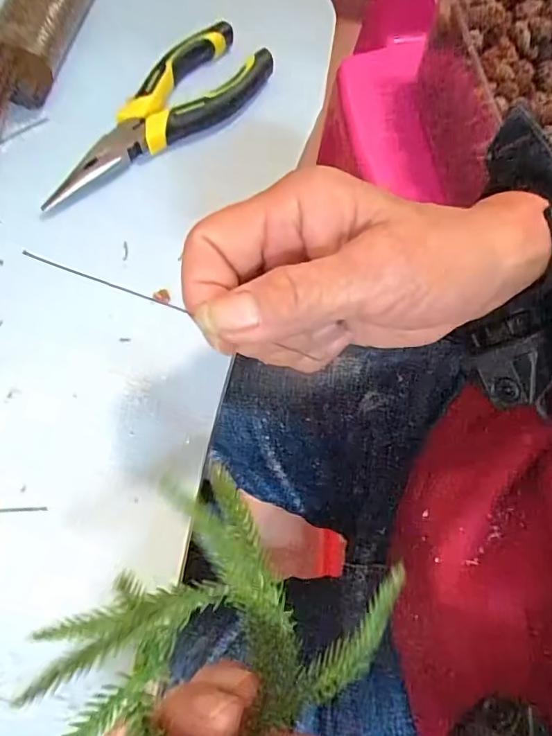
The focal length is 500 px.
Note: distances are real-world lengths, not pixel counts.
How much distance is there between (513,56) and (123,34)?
452mm

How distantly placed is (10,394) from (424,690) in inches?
9.22

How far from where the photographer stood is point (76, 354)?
0.818ft

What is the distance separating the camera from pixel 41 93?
294 mm

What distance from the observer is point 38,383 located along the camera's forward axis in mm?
242

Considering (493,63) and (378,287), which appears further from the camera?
(493,63)

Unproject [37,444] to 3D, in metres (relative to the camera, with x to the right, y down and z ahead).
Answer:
(-0.111, 0.036, 0.232)

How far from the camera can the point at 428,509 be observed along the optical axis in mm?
273

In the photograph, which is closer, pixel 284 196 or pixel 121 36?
pixel 284 196

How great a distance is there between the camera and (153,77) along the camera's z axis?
29.8cm

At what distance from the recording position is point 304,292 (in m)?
0.157

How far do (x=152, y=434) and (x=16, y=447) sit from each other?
62 millimetres

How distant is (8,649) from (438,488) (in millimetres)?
217

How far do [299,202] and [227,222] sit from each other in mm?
25

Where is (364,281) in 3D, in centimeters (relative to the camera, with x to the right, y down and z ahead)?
(2.7, -2.7, 15.4)

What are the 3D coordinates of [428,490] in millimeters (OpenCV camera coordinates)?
(85, 69, 279)

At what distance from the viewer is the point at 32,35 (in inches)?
11.24

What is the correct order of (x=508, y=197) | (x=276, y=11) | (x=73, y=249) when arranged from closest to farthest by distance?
(x=508, y=197), (x=73, y=249), (x=276, y=11)

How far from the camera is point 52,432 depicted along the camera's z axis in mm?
234

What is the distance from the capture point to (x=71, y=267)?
26.6 cm

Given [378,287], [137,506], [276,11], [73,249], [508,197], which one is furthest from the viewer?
[276,11]
